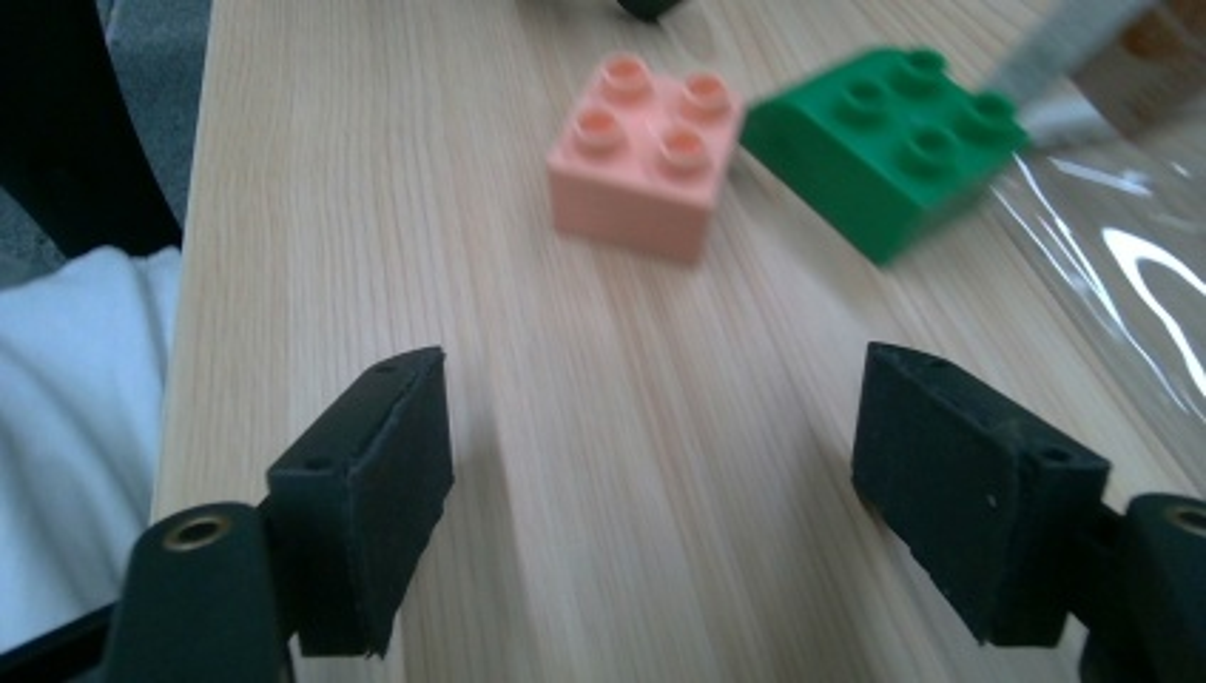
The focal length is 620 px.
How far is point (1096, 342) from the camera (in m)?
0.116
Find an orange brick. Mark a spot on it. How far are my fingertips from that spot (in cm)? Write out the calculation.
Where the fingertips would meet: at (651, 378), depth ~ 11.2 cm
Orange brick: at (638, 157), depth ~ 11.3 cm
Forward = object depth - fingertip depth = 11.3 - 11.2 = 0.1 cm
Right of the fingertips ~ -0.2 cm
Down from the fingertips ~ -4.0 cm
Straight-line distance = sqrt(forward**2 + right**2 + down**2) = sqrt(0.1**2 + (-0.2)**2 + (-4.0)**2) = 4.0 cm
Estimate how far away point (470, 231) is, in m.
0.130
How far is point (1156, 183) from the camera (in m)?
0.136
